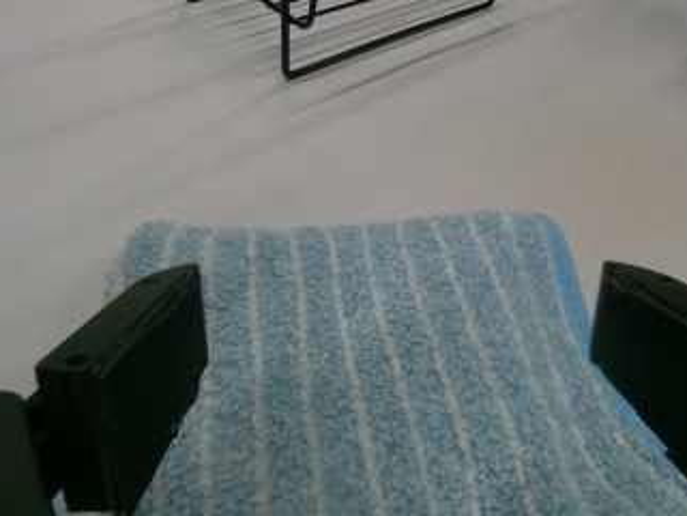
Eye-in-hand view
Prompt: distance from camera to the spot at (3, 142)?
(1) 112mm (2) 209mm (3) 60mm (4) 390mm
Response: 2

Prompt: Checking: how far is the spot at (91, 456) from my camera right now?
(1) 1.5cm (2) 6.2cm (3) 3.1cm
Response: 2

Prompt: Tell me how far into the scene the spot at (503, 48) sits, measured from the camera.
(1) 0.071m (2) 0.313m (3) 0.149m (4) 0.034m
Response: 2

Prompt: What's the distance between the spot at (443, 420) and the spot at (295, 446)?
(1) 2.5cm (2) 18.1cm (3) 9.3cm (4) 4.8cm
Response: 4

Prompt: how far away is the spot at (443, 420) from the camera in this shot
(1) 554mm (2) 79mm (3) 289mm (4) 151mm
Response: 4

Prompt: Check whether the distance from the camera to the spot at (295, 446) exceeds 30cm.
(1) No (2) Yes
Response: 1

